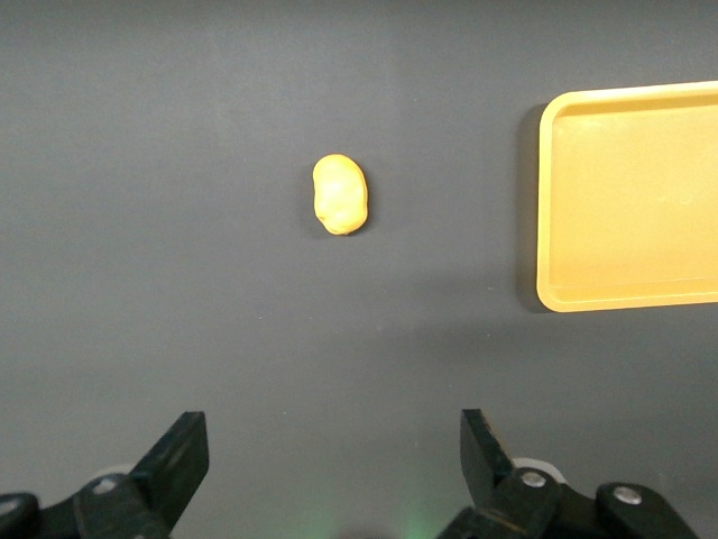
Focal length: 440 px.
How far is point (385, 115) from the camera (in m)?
0.53
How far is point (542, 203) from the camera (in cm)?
51.7
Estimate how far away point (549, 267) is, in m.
0.54
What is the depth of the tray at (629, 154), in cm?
52.7
